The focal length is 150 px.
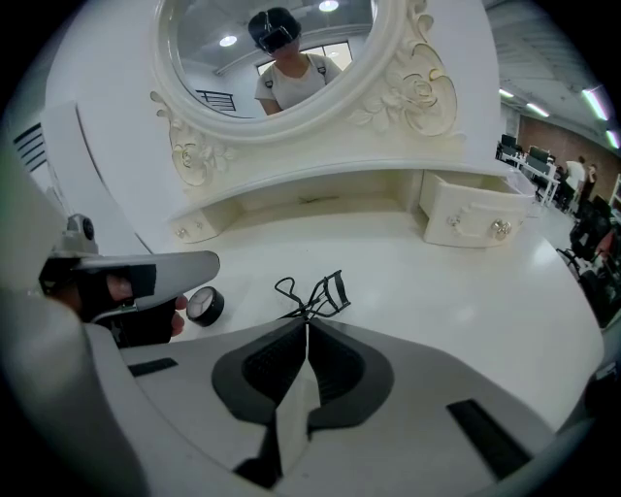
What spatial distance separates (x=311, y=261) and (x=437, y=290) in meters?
0.142

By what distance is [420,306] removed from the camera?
0.109m

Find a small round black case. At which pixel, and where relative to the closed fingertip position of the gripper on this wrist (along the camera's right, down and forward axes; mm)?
(206,306), offset (-113, 15, 36)

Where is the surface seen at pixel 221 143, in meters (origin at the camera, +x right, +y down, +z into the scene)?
(-0.196, -0.232, 0.257)

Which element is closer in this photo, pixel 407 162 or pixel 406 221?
pixel 407 162

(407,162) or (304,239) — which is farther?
(304,239)

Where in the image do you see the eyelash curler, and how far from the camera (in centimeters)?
(310, 304), 14.1 centimeters

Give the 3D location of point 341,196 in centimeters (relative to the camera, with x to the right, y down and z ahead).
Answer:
(6.7, -10.8, 30.1)

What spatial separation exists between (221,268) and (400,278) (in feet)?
0.819

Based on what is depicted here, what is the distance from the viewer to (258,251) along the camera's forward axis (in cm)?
22.5

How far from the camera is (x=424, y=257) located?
14.4cm

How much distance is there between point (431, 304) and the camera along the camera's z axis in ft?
0.349

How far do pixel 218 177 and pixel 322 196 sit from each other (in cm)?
26.5

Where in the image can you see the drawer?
(475,215)

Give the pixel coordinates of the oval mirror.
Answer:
[272,57]

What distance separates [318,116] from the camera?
202 mm

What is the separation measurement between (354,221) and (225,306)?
0.218 meters

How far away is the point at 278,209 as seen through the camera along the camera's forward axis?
0.322m

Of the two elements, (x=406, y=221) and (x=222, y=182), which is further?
(x=222, y=182)

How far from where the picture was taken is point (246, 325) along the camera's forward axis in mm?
134

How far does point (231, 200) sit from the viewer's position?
33.7 centimetres
